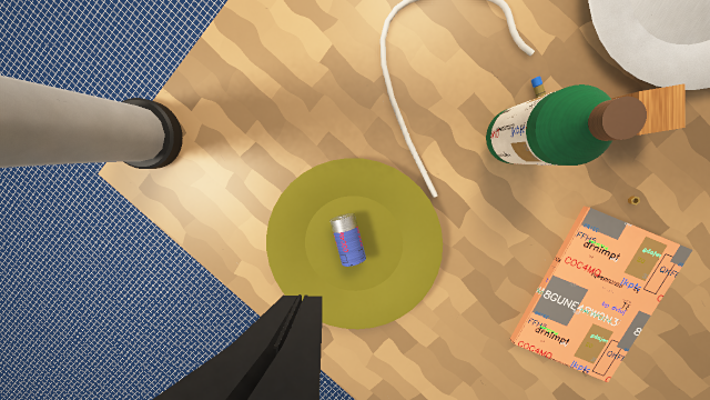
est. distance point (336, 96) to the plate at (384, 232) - 18.8 cm
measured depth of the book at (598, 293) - 36.0 cm
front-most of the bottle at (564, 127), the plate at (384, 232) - the bottle
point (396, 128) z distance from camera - 35.4 cm
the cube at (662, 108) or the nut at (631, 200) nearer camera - the cube
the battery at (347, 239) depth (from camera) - 34.1 cm
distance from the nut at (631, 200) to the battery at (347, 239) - 35.9 cm
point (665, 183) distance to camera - 34.6 cm
